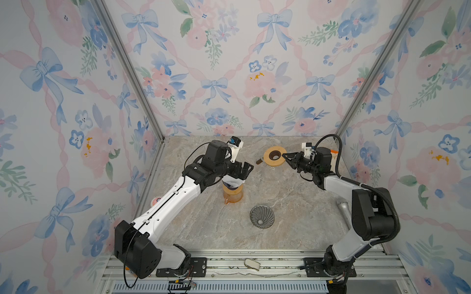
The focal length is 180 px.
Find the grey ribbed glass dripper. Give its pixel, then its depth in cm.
(262, 216), 85.8 cm
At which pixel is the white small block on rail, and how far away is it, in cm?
(251, 263), 74.1 cm
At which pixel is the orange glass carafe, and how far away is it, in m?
(231, 194), 0.870 m
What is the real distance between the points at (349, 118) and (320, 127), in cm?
17.2
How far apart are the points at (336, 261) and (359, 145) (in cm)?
68.5
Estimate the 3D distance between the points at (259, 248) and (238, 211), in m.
0.19
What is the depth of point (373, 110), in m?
0.94
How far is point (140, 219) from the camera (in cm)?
43.0
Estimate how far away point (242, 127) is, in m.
1.21
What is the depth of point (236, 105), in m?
1.08
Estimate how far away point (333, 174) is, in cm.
71.4
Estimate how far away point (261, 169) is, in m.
1.08
